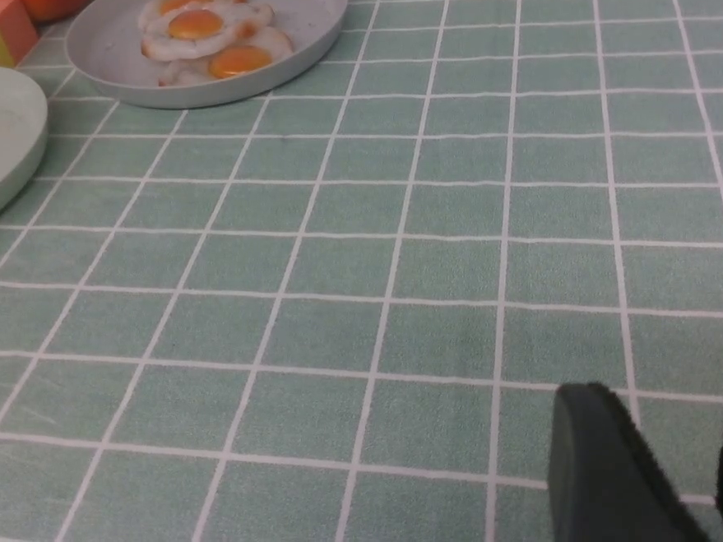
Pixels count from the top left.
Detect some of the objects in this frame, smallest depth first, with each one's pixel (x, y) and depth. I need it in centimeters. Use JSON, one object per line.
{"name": "fried egg", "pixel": [271, 45], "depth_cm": 47.8}
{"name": "fried egg", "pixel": [193, 30], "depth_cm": 49.1}

